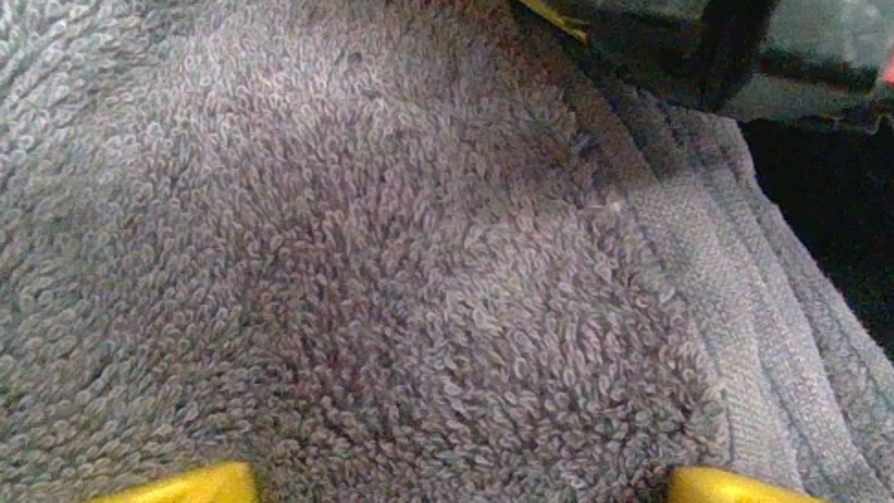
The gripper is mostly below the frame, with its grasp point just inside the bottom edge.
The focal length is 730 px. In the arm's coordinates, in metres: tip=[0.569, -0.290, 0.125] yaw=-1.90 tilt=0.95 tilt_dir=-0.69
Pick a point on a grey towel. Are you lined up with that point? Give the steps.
Grey towel: pixel (338, 250)
Where the gripper would land, going straight down: (460, 501)
Error right in the image ≈ -0.019 m
Error up in the image ≈ 0.031 m
Image right, in the arm's axes = (cos(yaw), sin(yaw)) = (cos(-1.90), sin(-1.90)) = (-0.323, -0.946)
Image up, in the arm's axes = (-sin(yaw), cos(yaw)) = (0.946, -0.323)
Move = error right · image right + error up · image up = -0.019 · (-0.323, -0.946) + 0.031 · (0.946, -0.323) = (0.035, 0.008) m
New position = tip + move = (0.569, -0.290) + (0.035, 0.008) = (0.604, -0.282) m
Distance to move = √(0.035² + 0.008²) = 0.036 m
Lined up (within 0.02 m)? 0.036 ≥ 0.02, so no
